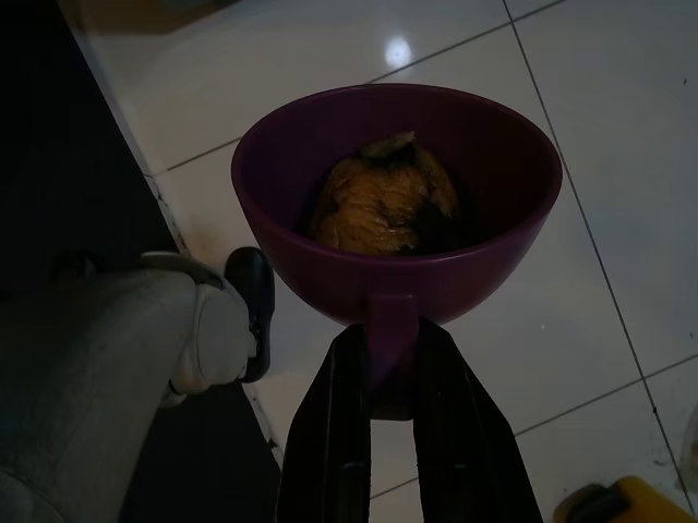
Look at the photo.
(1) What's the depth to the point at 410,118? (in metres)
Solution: Estimated at 0.170 metres.
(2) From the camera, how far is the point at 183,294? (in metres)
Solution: Maybe 0.252 metres.
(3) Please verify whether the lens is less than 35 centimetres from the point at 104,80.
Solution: no
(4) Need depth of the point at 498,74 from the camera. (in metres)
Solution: 0.658 metres.
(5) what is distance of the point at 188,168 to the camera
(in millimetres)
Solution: I'd say 640 millimetres.
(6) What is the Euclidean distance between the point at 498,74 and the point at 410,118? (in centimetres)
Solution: Somewhere around 57.1 centimetres.
